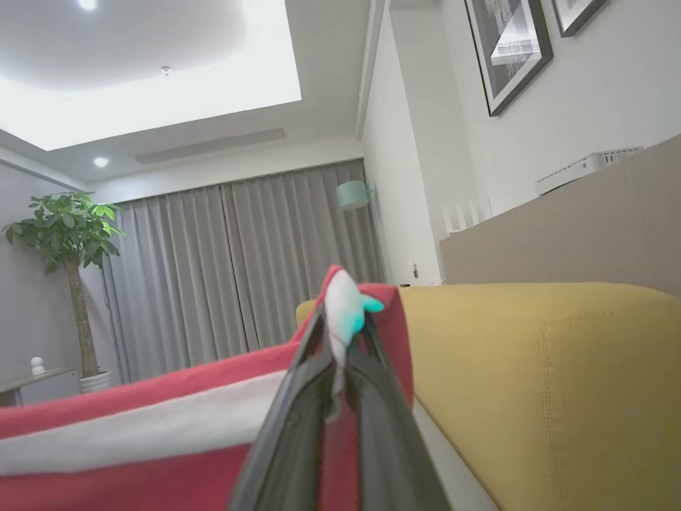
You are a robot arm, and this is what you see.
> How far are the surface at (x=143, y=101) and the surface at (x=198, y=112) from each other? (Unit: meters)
0.41
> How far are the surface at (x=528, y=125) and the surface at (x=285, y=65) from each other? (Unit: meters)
1.86
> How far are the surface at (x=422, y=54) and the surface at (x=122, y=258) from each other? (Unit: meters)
3.45
